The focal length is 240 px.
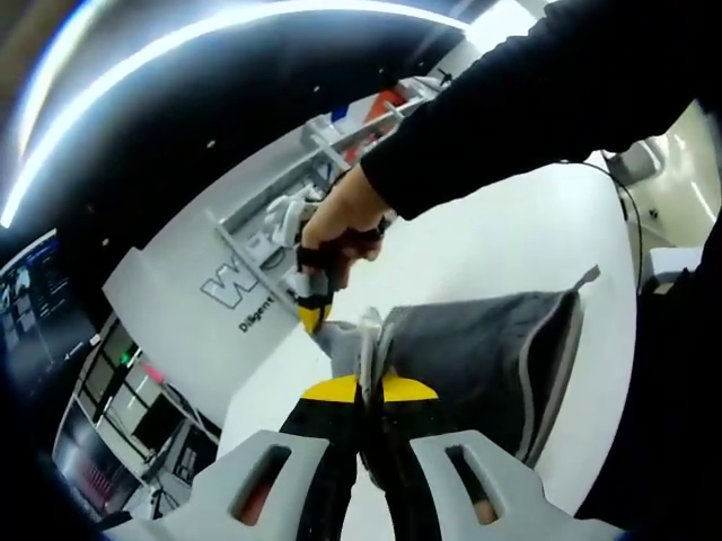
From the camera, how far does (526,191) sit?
400 mm

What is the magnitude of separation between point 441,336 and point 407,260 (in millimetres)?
387

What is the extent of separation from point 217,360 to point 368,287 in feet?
7.993

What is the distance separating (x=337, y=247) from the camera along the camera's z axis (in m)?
0.281

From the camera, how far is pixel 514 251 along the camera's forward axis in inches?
11.84

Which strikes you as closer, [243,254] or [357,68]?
[243,254]

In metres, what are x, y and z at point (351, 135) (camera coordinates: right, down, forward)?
(-0.178, -1.758, 2.782)

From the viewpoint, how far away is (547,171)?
1.239 feet

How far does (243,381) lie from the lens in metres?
2.267

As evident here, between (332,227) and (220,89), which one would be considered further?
(220,89)

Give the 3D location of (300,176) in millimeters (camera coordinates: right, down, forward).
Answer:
(-837, -1215, 2863)

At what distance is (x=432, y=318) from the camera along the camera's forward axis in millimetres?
328

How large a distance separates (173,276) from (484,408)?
304.7 centimetres

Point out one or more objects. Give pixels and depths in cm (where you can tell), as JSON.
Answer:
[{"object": "grey towel", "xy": [474, 355], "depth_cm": 21.2}, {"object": "white table", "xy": [508, 242], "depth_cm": 33.2}, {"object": "black cable", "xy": [640, 229]}, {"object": "metal rack", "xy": [327, 147], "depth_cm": 248.7}]

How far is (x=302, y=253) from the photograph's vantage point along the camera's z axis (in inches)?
11.02

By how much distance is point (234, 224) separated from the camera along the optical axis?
7.467 ft

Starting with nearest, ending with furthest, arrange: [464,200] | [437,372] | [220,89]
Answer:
[437,372] → [464,200] → [220,89]

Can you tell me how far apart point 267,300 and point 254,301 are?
0.164 m
